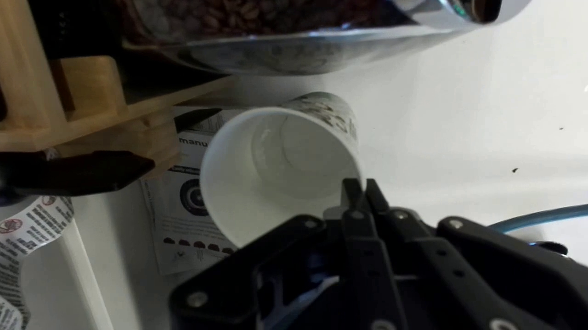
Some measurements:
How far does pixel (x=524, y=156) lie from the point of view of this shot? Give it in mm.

277 mm

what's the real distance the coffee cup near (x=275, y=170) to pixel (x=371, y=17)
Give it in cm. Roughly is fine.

15 cm

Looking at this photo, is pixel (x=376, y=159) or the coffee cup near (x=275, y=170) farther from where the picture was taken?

pixel (x=376, y=159)

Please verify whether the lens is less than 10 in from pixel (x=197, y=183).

no

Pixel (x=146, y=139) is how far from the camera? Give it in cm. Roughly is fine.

20 cm

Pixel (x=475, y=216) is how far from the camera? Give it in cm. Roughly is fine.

31 cm

